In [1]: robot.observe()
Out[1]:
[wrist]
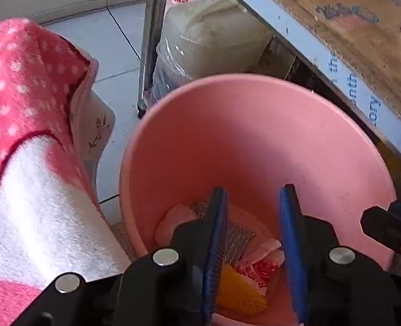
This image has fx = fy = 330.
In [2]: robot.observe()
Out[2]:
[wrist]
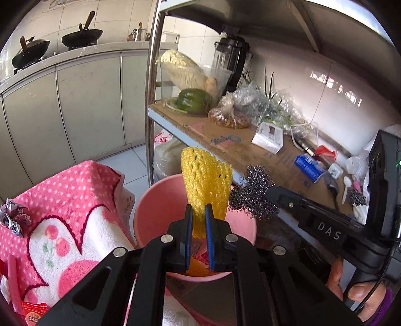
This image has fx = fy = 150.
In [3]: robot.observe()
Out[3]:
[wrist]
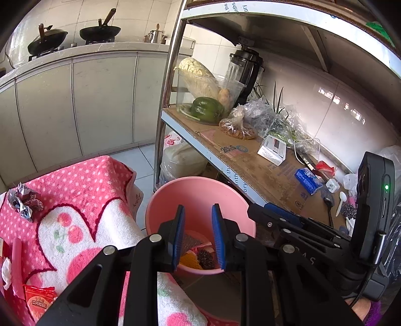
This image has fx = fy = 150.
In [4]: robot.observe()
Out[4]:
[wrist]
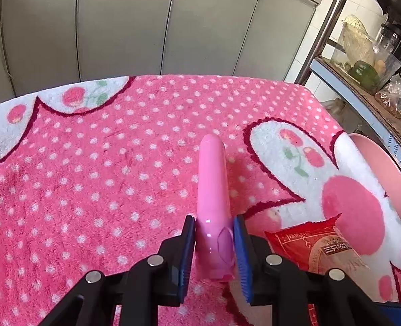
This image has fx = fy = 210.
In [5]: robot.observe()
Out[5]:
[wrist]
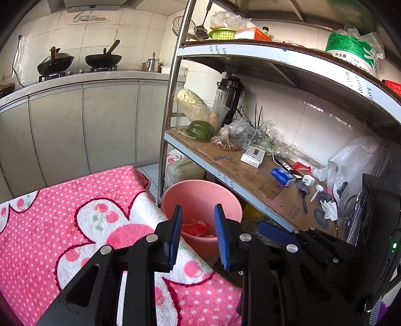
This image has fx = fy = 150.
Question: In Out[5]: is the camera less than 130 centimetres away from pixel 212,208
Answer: yes

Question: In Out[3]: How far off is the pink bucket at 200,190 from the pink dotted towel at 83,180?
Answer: I'd say 27.4 centimetres.

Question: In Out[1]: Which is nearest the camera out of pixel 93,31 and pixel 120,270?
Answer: Pixel 120,270 is nearer the lens.

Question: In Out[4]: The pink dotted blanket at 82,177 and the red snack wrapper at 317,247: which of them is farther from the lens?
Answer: The pink dotted blanket, by depth.

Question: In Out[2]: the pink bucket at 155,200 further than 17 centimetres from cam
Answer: yes

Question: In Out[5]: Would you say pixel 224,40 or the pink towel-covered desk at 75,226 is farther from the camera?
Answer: Pixel 224,40.

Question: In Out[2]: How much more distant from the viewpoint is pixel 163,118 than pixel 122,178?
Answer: by 9.7 centimetres

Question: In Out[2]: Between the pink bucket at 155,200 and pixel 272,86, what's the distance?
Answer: About 59.2 centimetres, straight-line.

